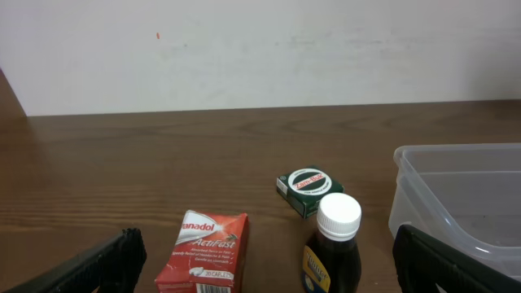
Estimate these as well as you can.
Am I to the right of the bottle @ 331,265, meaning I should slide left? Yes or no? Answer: no
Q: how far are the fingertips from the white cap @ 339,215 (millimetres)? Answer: roughly 102 millimetres
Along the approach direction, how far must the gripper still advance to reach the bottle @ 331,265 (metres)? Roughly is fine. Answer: roughly 0.07 metres
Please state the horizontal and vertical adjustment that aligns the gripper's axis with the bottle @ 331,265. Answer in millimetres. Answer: right: 53 millimetres and down: 95 millimetres
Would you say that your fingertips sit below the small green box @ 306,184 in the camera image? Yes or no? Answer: yes
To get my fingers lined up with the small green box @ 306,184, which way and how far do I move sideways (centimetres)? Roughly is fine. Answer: right: 6 centimetres
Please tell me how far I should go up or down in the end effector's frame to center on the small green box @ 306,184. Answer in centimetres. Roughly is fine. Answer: down: 12 centimetres
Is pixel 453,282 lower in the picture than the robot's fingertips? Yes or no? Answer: yes
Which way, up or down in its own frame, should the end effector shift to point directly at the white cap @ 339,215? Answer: down
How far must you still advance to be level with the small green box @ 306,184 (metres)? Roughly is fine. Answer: roughly 0.22 metres
